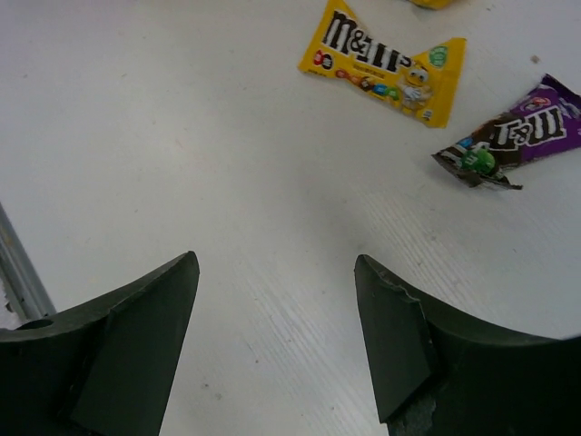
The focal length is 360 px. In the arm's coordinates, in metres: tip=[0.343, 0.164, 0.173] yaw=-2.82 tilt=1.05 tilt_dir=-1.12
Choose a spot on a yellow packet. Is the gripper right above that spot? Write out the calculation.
Yellow packet: at (418, 84)
Where the gripper would land: (325, 270)
Offset right in the picture ≈ 0.077 m
Offset up in the picture ≈ 0.138 m
Picture right, in the arm's axes = (cos(yaw), sin(yaw)) = (cos(-2.82), sin(-2.82)) = (-0.949, -0.316)
Picture up, in the arm's axes = (-sin(yaw), cos(yaw)) = (0.316, -0.949)
Move = offset right × picture right + offset up × picture up = 0.077 × (-0.949, -0.316) + 0.138 × (0.316, -0.949) = (-0.029, -0.155) m
Target = tip + move = (0.343, 0.164) + (-0.029, -0.155) = (0.314, 0.009) m
Length of the move = √((-0.029)² + (-0.155)²) = 0.158 m
Lined up (within 0.02 m)? 0.158 ≥ 0.02, so no
